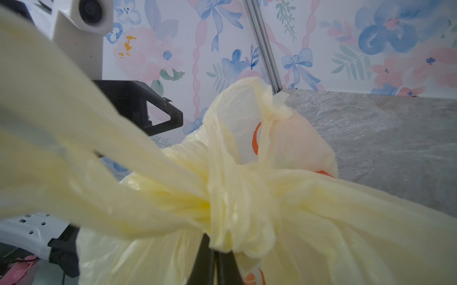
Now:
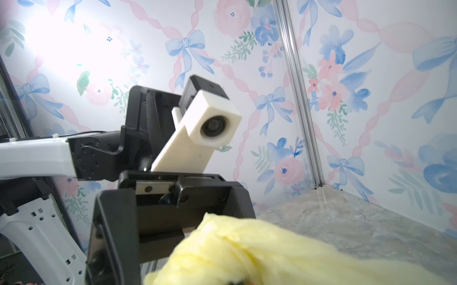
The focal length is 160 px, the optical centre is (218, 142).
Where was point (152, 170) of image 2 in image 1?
moved
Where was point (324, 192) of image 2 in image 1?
[281, 94]
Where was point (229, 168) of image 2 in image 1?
[188, 97]
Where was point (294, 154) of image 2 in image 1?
[251, 66]
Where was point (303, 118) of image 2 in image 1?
[253, 20]
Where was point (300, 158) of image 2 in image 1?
[257, 68]
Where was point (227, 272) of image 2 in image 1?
moved
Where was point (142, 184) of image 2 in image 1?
moved
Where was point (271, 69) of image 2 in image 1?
out of view
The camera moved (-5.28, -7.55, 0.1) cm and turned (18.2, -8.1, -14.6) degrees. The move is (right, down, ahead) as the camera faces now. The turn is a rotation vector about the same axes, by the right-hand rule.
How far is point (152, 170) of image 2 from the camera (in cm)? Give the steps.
In image 1: it moved, so can't triangulate
Estimated depth ≈ 13.6 cm
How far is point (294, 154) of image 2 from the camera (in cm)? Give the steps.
In image 1: (251, 66)
Lens distortion: small, but non-square pixels can throw off triangulation
Estimated depth ≈ 69.9 cm
